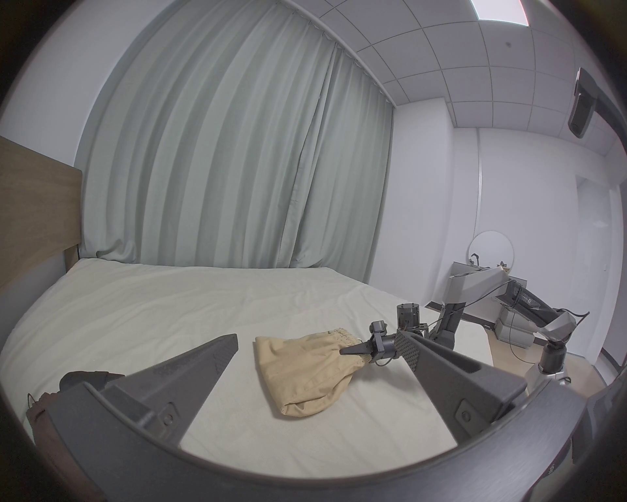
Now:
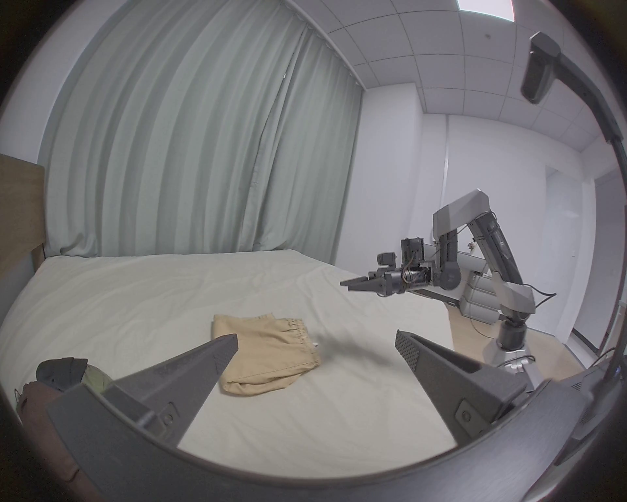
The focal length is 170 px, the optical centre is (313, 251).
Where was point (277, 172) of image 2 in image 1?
[315, 190]
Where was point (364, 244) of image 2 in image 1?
[400, 264]
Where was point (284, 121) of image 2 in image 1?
[322, 141]
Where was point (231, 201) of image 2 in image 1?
[271, 218]
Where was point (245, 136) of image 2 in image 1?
[285, 155]
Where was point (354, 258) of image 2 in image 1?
[388, 279]
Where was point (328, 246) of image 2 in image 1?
[362, 265]
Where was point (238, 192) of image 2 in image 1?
[278, 210]
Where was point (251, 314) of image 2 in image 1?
[297, 335]
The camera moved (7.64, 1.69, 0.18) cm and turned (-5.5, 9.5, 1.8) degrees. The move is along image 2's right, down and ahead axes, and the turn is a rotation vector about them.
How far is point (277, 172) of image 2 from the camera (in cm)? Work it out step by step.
Same point in image 1: (315, 190)
Lens distortion: small
Corrected for the turn = (315, 190) rotated by (5.5, -9.5, -1.8) degrees = (284, 170)
Shift in x = 284 - 277 = 7 px, too small to triangulate
Estimated depth ~ 135.8 cm
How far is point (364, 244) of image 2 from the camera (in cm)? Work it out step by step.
Same point in image 1: (400, 264)
Lens distortion: small
Corrected for the turn = (400, 264) rotated by (5.5, -9.5, -1.8) degrees = (367, 245)
Shift in x = 367 - 364 = 3 px, too small to triangulate
Estimated depth ~ 211.9 cm
